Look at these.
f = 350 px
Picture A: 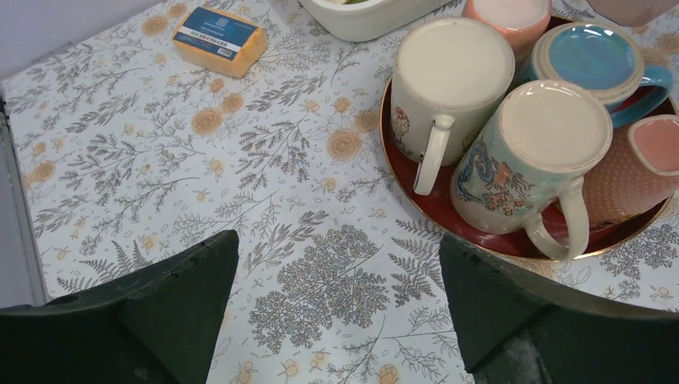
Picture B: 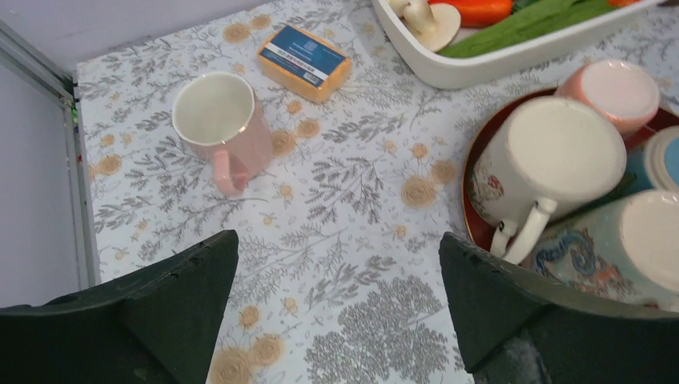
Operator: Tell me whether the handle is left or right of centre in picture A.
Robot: right
